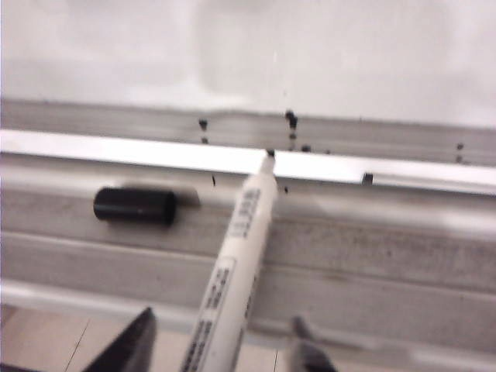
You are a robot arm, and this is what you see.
- Euclidean distance to the marker from fingertips (mm): 32
